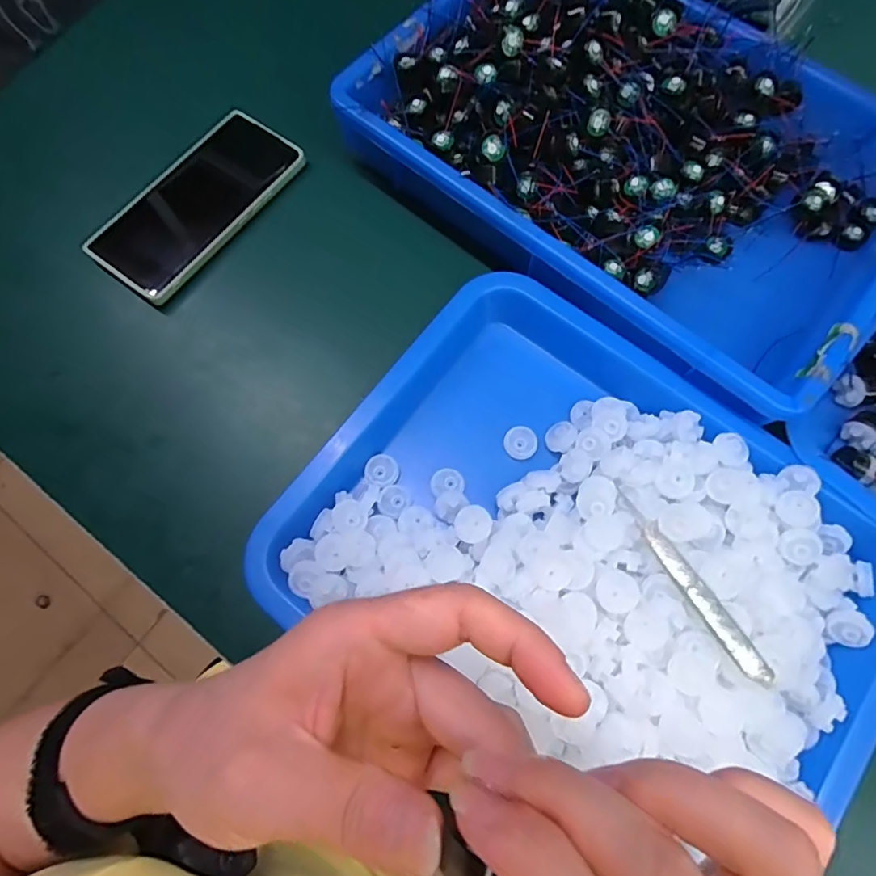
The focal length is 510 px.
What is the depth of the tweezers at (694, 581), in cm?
27.1
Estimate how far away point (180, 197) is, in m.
0.366
